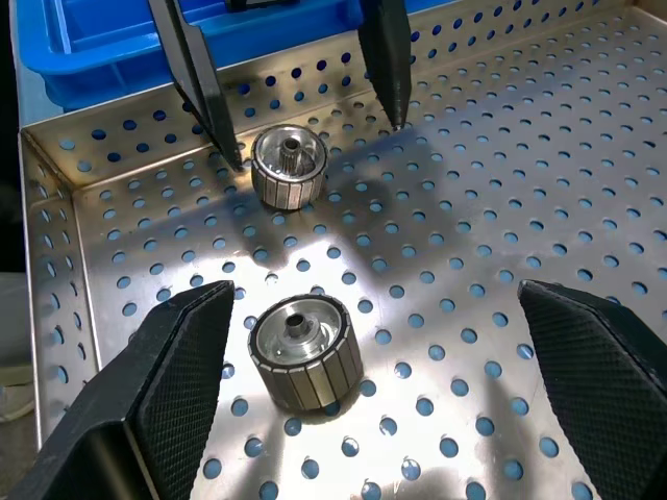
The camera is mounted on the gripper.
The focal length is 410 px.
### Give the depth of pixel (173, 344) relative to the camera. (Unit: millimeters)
70

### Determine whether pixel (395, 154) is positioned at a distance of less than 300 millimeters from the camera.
Yes.

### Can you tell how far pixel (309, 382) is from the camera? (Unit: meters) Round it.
0.13

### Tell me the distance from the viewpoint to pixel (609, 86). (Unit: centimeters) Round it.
24

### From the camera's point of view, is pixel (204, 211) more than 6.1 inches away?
Yes.

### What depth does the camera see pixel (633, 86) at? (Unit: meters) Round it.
0.24

